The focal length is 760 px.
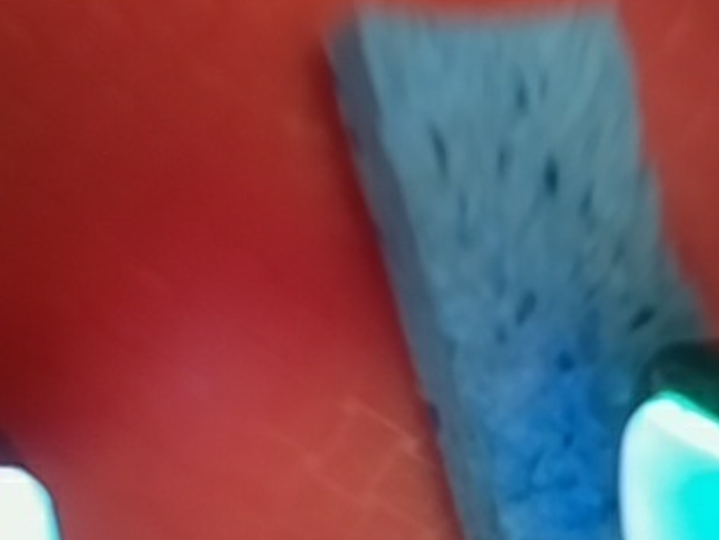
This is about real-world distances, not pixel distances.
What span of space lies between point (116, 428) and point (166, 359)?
0.010 meters

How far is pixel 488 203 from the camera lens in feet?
0.234

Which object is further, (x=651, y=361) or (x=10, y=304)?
(x=10, y=304)

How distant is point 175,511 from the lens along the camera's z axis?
9.3 centimetres

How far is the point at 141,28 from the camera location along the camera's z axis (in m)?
0.090

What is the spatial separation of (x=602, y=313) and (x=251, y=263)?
41 millimetres

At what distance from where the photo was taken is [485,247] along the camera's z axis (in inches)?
2.81

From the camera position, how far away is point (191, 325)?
0.301 ft

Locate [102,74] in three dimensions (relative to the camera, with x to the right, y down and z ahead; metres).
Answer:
(-0.032, -0.024, 0.090)

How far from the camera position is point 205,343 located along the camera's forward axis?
3.62 inches

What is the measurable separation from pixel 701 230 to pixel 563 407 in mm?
37

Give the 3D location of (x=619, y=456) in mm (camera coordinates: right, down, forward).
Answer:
(24, 17, 71)

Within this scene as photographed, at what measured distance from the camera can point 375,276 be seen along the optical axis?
92 mm

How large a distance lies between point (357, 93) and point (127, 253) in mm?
36

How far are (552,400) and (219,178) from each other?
0.151ft

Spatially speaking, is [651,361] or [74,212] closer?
[651,361]

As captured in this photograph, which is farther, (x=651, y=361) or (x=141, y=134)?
(x=141, y=134)

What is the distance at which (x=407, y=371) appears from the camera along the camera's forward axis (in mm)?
93

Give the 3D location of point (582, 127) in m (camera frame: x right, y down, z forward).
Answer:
(0.021, -0.013, 0.072)

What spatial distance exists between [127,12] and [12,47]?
0.015m

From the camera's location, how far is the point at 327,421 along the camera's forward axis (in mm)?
93
